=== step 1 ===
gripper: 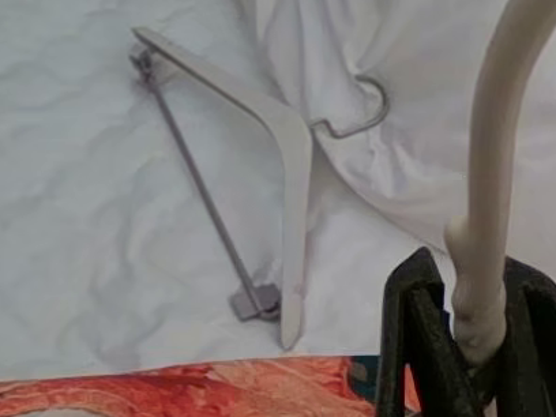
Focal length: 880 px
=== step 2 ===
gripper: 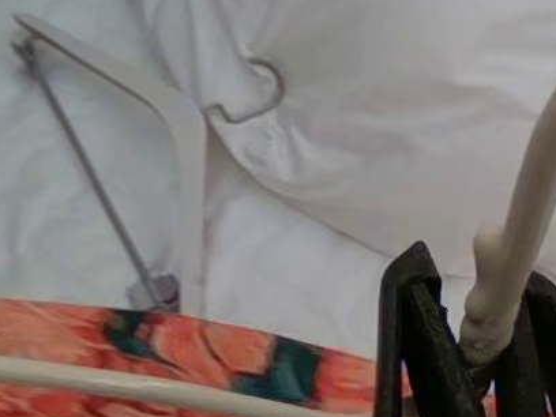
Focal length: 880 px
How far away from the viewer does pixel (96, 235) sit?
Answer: About 967 mm.
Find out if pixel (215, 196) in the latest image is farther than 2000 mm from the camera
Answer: No.
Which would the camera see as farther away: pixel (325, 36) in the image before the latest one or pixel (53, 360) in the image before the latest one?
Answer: Pixel (325, 36) in the image before the latest one.
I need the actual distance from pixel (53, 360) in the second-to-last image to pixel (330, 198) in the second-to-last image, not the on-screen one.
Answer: About 354 mm.
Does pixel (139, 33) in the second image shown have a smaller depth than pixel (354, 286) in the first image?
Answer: No.
